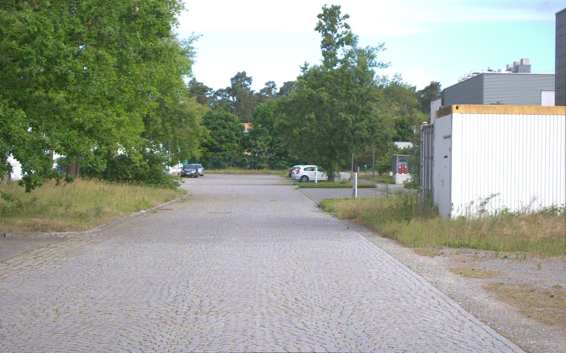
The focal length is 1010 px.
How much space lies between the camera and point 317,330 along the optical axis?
9442 millimetres

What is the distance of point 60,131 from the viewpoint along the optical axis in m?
21.4

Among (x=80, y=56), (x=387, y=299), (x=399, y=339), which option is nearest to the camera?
(x=399, y=339)

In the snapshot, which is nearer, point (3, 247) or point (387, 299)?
point (387, 299)

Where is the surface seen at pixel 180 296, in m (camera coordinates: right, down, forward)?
(-1.16, 1.42, 11.65)

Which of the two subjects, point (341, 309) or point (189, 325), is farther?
point (341, 309)

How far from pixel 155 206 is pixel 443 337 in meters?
25.3

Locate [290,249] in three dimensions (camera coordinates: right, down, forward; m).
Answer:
(0.17, 1.40, 18.57)

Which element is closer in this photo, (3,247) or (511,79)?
(3,247)

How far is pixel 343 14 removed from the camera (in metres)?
77.7

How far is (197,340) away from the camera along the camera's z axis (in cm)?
870

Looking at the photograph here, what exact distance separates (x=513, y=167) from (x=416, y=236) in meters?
3.44

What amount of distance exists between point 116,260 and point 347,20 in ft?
207

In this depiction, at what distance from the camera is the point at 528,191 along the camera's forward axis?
2179cm

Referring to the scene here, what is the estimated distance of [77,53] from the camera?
2034cm

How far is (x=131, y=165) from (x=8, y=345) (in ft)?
132

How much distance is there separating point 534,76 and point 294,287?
69.4 metres

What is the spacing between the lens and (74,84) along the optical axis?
69.3 feet

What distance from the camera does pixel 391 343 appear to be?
871cm

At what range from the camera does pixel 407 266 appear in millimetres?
15481

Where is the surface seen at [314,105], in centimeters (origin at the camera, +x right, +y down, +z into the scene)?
(248, -501, 7497)

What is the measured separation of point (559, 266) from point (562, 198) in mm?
6844

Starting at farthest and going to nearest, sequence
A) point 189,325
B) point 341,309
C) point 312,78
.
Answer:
point 312,78
point 341,309
point 189,325
